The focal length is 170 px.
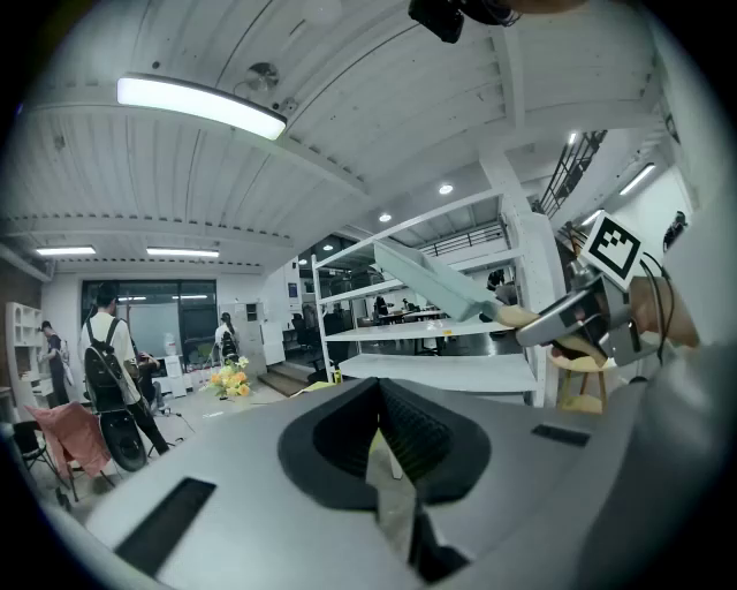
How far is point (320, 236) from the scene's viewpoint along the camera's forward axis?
2853 mm

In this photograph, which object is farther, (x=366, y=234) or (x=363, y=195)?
(x=366, y=234)

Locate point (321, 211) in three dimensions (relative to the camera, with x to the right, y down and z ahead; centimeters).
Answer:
(-79.2, -132.8, 256.2)

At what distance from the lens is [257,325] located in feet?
12.240

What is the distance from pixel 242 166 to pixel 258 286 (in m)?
3.449

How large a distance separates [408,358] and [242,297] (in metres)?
4.154

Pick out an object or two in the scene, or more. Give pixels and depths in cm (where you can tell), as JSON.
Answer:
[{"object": "white shelf rack", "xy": [461, 367], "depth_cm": 133.2}, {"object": "person", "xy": [111, 369]}, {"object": "pale green pan", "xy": [432, 275]}]

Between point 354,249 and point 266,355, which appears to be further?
point 266,355

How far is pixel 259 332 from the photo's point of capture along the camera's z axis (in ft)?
12.256

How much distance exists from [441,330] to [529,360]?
2.531 feet

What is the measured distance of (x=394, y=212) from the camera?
19.757 feet

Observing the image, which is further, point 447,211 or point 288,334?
point 288,334

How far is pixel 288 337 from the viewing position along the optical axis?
4432 mm

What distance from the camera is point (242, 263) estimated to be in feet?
12.429

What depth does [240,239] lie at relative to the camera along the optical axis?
2406 millimetres

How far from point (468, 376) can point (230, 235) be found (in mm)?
3577

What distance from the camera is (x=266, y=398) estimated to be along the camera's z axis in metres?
2.427

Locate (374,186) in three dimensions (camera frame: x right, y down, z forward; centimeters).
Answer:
(4.3, -141.9, 205.5)
